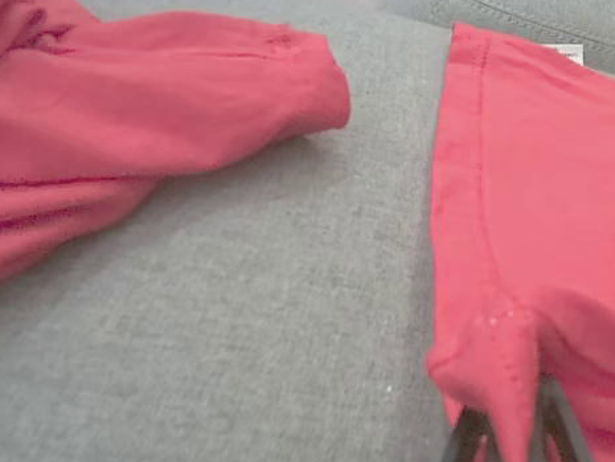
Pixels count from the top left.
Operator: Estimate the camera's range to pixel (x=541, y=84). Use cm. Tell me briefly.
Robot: The distance from the camera to pixel (x=541, y=84) is 26.9 cm.
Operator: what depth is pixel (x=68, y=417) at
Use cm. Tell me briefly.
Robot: Pixel (x=68, y=417) sits 14.7 cm from the camera.
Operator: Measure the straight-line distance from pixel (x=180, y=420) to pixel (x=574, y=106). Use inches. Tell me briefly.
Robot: Taking depth into account, pixel (x=180, y=420) and pixel (x=574, y=106) are 7.6 in apart.
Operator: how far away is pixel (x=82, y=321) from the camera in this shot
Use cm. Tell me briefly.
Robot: The distance from the camera to pixel (x=82, y=321) is 16.6 cm.
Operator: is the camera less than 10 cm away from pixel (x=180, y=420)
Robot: Nope.
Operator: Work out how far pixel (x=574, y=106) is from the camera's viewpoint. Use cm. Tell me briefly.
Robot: Seen from the camera, pixel (x=574, y=106) lies at a depth of 25.3 cm.
